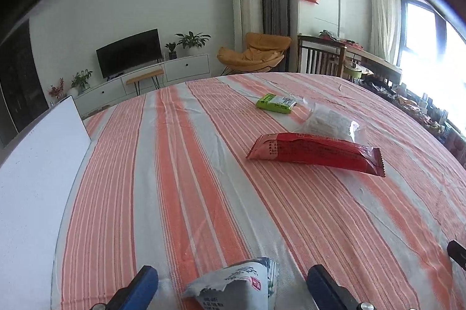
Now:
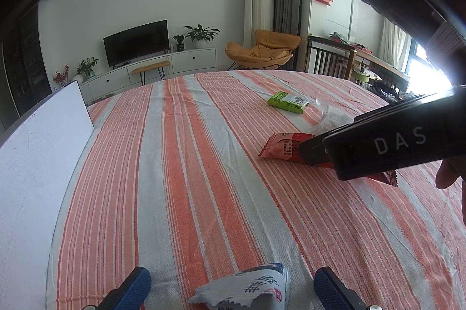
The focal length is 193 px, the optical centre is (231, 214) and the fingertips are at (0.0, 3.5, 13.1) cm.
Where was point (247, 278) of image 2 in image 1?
[230, 270]
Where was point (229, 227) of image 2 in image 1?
[217, 226]
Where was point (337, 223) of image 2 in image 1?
[325, 217]
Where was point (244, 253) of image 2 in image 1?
[232, 249]
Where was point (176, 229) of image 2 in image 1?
[169, 230]
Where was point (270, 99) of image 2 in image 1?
[258, 102]
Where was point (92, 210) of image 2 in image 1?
[92, 217]
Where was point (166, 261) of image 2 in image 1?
[161, 261]
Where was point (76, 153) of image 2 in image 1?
[75, 166]
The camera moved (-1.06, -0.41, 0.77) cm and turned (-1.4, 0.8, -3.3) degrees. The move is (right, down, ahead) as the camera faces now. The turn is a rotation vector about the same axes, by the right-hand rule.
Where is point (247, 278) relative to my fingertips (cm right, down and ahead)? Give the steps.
Same point in image 1: (230, 270)
Lens distortion: small
Without the rotation = (230, 270) rotated by (1.4, -0.8, 3.3) degrees = (224, 265)
Parallax in x = 224 − 247 = -23 px
Pixels from centre = 224 − 231 = -7 px
Depth = (focal length × move right − pixels from centre × move ahead) ÷ parallax = (193 × (-1.06) − (-7) × 0.77) ÷ (-23) = (-204.58 − (-5.39)) ÷ (-23) = -199.19 ÷ (-23) = 8.7 cm
Right of the camera = (x − centre x) × depth ÷ focal length = (247 − 231) × 8.7 ÷ 193 = 0.7 cm
Down from the camera = (y − centre y) × depth ÷ focal length = (278 − 214) × 8.7 ÷ 193 = 2.9 cm
From the fingertips = (right, down, depth) − fingertips = (0.7, 2.9, 8.7) − (0.0, 3.5, 13.1) = (0.7, -0.6, -4.4) cm
Would the fingertips close on that exact spot? maybe
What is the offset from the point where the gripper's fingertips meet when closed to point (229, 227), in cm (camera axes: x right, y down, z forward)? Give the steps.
Same point in image 1: (217, 226)
Lens distortion: small
Without the rotation = (217, 226) rotated by (1.4, -0.8, 3.3) degrees = (214, 220)
Parallax in x = 214 − 229 = -15 px
Pixels from centre = 214 − 231 = -17 px
Depth = (focal length × move right − pixels from centre × move ahead) ÷ parallax = (193 × (-1.06) − (-17) × 0.77) ÷ (-15) = (-204.58 − (-13.09)) ÷ (-15) = -191.49 ÷ (-15) = 12.8 cm
Right of the camera = (x − centre x) × depth ÷ focal length = (229 − 231) × 12.8 ÷ 193 = -0.1 cm
Down from the camera = (y − centre y) × depth ÷ focal length = (227 − 214) × 12.8 ÷ 193 = 0.9 cm
From the fingertips = (right, down, depth) − fingertips = (-0.1, 0.9, 12.8) − (0.0, 3.5, 13.1) = (-0.1, -2.6, -0.3) cm
Would the fingertips close on that exact spot? no
